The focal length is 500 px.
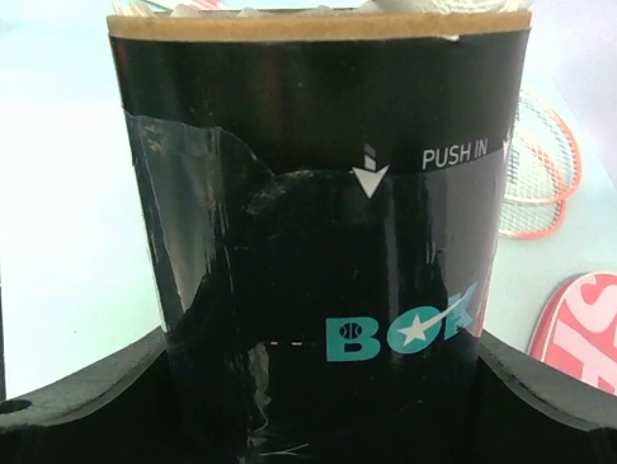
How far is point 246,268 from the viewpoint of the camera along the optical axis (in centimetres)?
7.0

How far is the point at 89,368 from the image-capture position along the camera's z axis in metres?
0.095

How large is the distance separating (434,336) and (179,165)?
4.7cm

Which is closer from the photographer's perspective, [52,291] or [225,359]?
[225,359]

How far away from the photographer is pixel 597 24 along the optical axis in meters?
0.655

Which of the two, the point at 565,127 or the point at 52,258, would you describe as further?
the point at 565,127

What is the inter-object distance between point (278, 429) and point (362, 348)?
0.021 m

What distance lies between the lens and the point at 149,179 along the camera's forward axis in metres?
0.076

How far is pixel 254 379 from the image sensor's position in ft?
0.254

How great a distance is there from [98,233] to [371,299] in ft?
1.197

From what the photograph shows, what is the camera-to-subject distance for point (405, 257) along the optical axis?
70 mm

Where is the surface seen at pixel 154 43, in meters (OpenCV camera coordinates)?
(-0.019, -0.024, 0.064)

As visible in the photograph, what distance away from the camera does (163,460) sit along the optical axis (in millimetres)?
66

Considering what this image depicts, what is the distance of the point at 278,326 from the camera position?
0.073m

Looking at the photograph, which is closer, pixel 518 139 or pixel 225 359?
pixel 225 359

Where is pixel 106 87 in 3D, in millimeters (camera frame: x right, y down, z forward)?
(-184, -131, 464)

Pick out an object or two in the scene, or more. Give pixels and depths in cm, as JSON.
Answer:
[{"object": "tube", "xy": [319, 308], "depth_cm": 7.1}]

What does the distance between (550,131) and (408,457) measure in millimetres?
659
